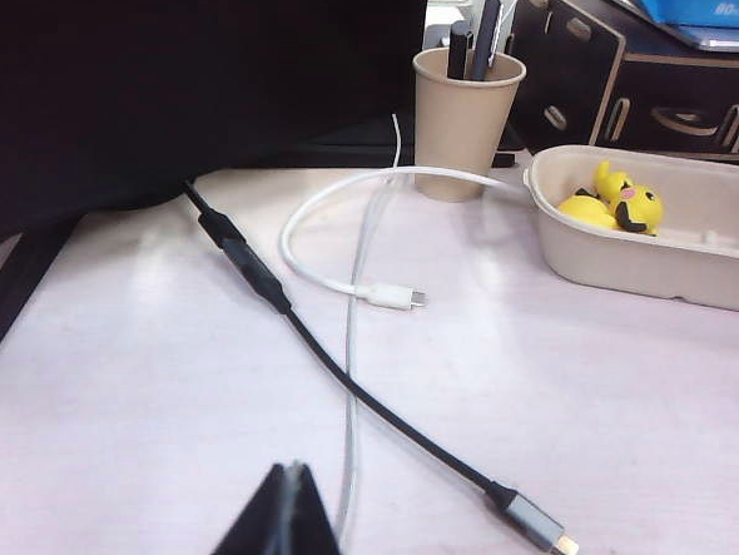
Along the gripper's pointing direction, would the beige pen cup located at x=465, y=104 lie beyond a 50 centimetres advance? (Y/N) N.
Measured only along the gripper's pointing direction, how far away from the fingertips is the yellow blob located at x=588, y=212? Roughly 24.2 centimetres ahead of the tips.
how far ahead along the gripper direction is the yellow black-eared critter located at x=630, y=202 Approx. 24.4 centimetres.
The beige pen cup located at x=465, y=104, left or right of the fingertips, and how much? 8.0 centimetres right or so.
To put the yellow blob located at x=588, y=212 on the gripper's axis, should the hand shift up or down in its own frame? In the gripper's own frame, pointing straight at the yellow blob located at x=588, y=212 requires the gripper to move down.
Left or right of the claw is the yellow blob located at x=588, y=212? The answer is right.
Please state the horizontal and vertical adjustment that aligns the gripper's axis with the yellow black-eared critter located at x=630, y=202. The in-plane displacement from the gripper axis to the yellow black-eared critter located at x=630, y=202 amounts to 17.1 centimetres right and 5.5 centimetres down.
